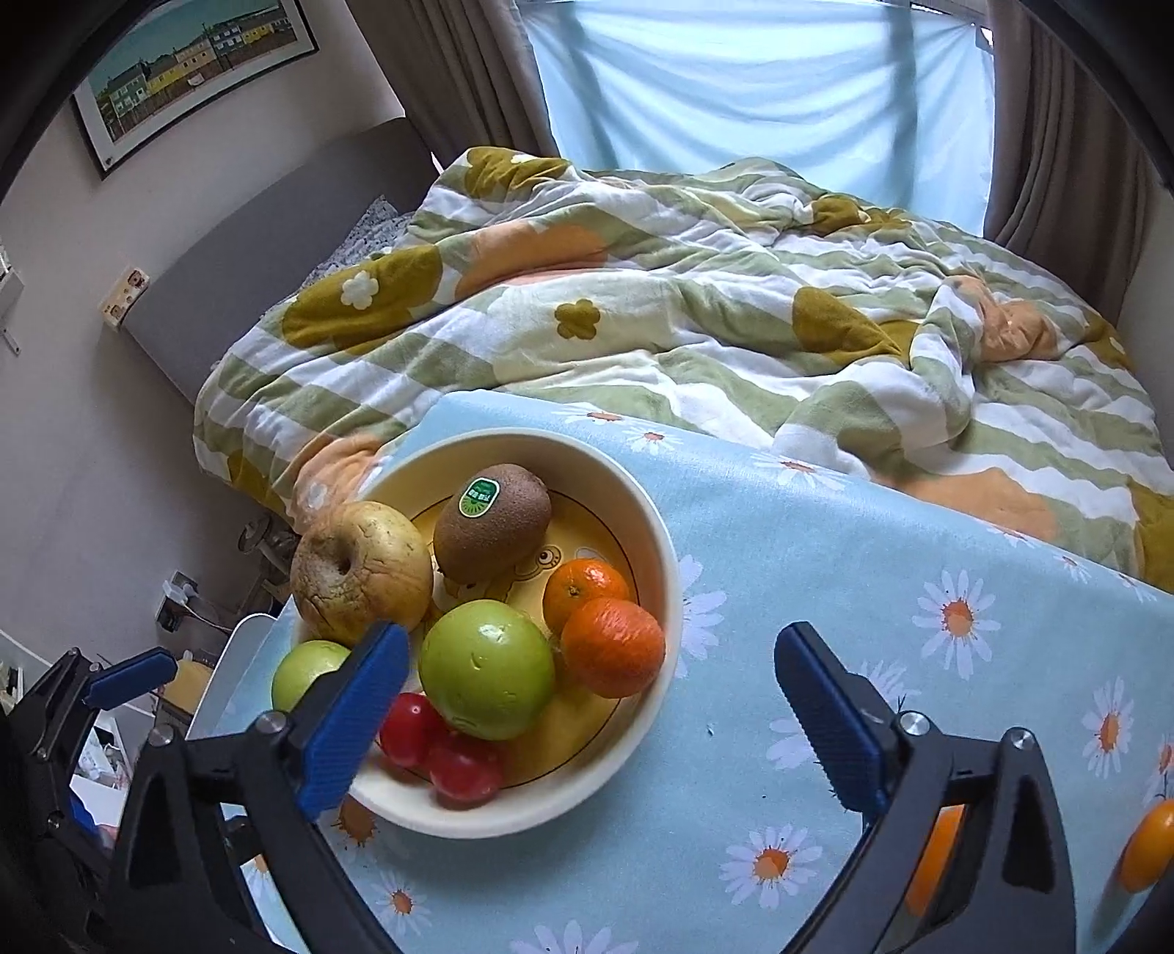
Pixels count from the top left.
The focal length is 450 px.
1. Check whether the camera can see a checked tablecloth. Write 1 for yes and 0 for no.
0
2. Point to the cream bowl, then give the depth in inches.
(661,558), 7 inches
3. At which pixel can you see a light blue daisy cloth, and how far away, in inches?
(844,588), 7 inches
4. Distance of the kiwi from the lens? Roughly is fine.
8 inches
